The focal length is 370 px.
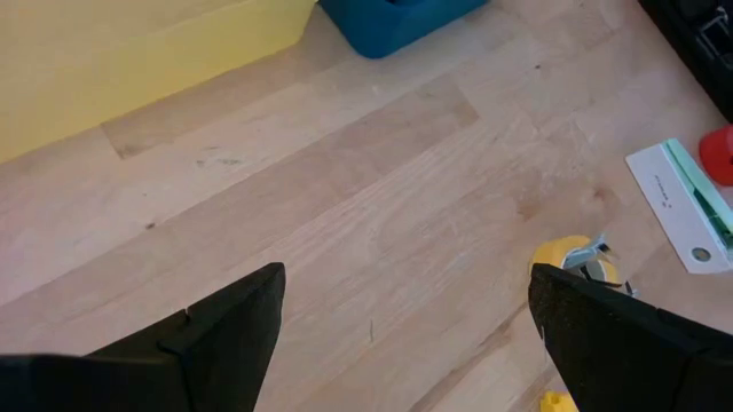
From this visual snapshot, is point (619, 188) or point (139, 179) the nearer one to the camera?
point (139, 179)

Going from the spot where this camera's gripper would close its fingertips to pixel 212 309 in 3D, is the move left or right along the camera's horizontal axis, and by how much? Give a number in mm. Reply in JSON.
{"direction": "left", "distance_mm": 42}

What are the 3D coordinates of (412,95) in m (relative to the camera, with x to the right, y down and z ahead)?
(0.035, -0.094, 0.303)

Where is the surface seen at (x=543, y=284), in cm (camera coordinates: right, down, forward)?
(4.5, 1.9, 9.6)

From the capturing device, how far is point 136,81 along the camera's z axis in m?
0.214

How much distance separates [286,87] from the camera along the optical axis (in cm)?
27.3

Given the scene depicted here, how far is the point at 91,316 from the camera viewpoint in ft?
0.674

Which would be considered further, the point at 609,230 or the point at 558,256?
the point at 609,230

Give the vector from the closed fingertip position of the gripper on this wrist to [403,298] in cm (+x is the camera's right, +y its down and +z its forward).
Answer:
(1.4, 4.2, 14.9)

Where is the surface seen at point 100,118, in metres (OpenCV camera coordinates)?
(-0.166, -0.056, 0.226)

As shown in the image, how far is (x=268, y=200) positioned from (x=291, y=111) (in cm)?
7.0

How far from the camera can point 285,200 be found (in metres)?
0.252

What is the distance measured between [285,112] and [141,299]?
0.152 metres

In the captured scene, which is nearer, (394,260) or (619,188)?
(394,260)

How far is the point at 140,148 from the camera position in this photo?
9.23 inches

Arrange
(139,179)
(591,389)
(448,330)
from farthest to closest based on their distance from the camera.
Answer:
(448,330)
(139,179)
(591,389)

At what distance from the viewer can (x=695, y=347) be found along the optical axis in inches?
2.30

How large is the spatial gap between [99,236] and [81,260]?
0.016 meters

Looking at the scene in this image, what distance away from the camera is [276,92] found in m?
0.270

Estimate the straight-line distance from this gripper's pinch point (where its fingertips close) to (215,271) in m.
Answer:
0.161

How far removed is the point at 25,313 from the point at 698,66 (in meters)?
0.628

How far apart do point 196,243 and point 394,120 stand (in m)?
0.168

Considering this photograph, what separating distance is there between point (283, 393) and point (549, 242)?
0.225 metres

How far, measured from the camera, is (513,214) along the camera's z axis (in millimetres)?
301

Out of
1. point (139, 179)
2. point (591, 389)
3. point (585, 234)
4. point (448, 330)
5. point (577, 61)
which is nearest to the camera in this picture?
point (591, 389)

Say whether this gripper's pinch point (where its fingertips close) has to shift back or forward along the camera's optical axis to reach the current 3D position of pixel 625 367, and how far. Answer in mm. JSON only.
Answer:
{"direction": "back", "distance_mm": 40}

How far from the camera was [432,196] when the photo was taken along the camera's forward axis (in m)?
0.285
